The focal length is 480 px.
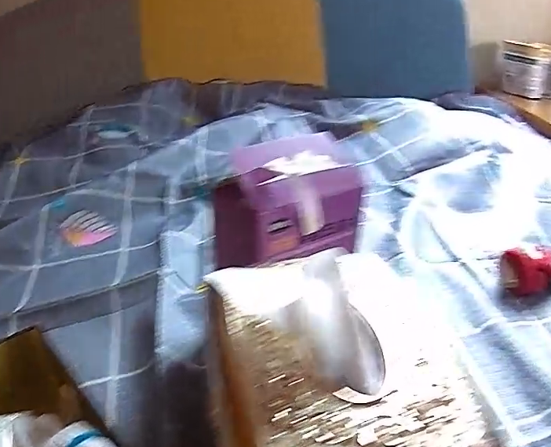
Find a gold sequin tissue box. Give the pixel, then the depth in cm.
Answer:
(356, 417), 18.2 cm

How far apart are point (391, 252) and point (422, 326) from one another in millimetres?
256

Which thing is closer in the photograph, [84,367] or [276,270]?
[276,270]

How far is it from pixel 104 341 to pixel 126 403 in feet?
0.253

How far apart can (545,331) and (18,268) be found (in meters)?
0.558

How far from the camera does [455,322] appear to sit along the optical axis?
0.405m

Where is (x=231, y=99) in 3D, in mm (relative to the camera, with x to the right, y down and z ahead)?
(-85, -261, 979)

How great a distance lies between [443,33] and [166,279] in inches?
38.21

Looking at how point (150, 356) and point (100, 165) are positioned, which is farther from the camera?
point (100, 165)

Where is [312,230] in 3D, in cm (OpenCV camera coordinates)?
(2.7, 0.5, 34.9)

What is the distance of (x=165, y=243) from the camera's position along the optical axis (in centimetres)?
50.0

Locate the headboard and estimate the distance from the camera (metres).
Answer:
[223, 25], 0.992 metres

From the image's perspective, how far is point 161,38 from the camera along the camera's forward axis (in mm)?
979

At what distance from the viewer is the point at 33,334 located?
32.3 centimetres

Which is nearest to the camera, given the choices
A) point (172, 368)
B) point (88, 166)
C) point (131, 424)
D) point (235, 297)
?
point (235, 297)

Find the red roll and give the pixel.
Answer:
[533,268]

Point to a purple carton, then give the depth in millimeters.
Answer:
(286,205), 327 millimeters

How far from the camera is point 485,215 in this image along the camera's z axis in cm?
59.6

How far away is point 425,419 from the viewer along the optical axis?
18.2 cm

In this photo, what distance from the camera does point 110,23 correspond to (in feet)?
3.152

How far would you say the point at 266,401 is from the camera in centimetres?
19.2
